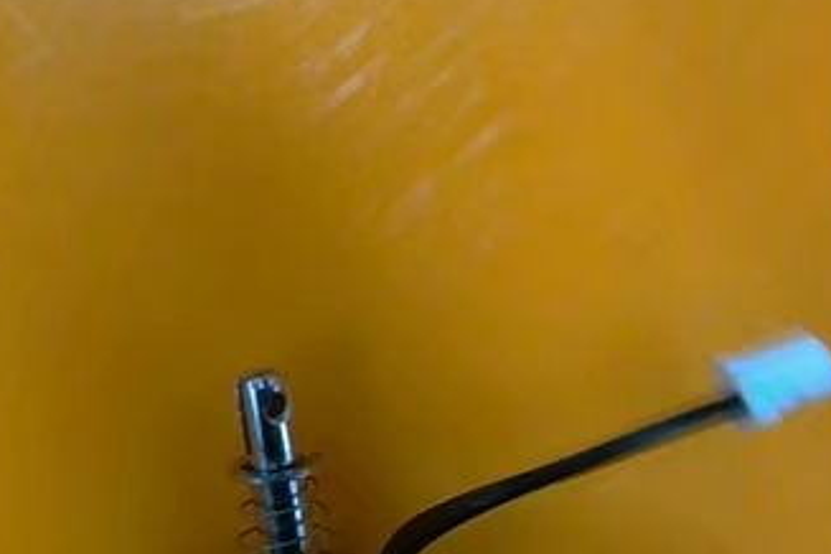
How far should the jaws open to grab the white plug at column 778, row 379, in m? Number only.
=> 0.011
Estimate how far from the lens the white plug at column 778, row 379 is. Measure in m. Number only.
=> 0.111
